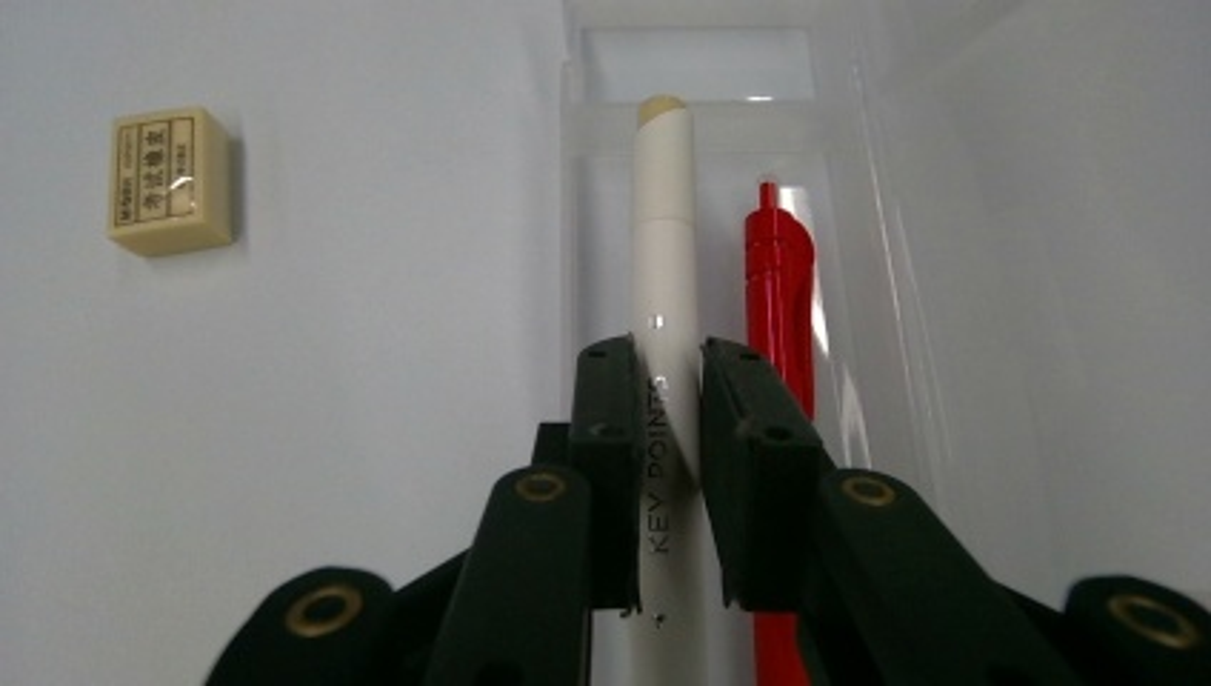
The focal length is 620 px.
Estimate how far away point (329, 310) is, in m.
0.151
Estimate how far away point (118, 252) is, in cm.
15.5
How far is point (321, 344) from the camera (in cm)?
14.9
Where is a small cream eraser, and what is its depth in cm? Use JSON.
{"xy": [169, 178], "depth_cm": 14.7}
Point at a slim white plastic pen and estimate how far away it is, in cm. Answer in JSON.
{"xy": [666, 627], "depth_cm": 8.4}
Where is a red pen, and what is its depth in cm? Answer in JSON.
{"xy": [781, 250], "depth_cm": 14.5}
